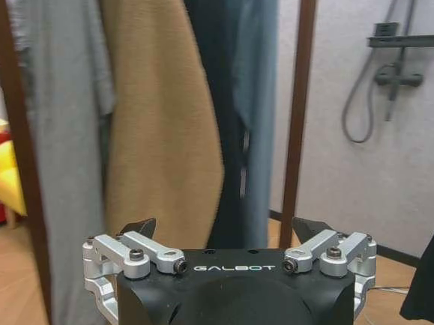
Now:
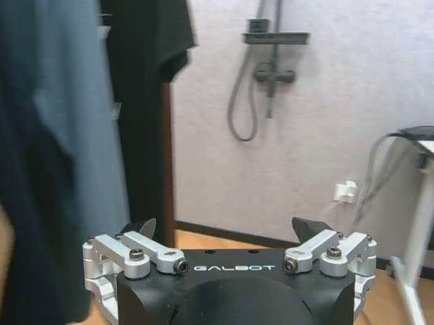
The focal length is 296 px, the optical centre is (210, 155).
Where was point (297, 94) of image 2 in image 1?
[422, 98]
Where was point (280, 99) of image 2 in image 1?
[402, 103]
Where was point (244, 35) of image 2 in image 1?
[369, 39]
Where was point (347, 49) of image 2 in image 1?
out of view
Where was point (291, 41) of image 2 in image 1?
[423, 44]
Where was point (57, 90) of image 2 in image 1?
[250, 85]
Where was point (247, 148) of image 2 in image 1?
[360, 150]
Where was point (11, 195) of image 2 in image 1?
[227, 148]
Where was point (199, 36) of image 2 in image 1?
[321, 40]
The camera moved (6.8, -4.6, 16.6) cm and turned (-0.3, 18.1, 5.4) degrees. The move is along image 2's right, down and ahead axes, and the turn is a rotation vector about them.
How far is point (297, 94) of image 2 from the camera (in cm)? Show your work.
Match in image 1: (422, 98)
Lens distortion: small
With the camera's turn undone = (422, 98) rotated by (0.3, -18.1, -5.4) degrees = (299, 92)
Shift in x = 299 - 297 = 2 px, too small to triangulate
Depth ~ 137.1 cm
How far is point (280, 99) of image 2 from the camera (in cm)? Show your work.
Match in image 1: (402, 103)
Lens distortion: small
With the camera's turn undone = (402, 103) rotated by (0.3, -18.1, -5.4) degrees = (284, 97)
Shift in x = 284 - 280 = 4 px, too small to triangulate
Depth ~ 140.1 cm
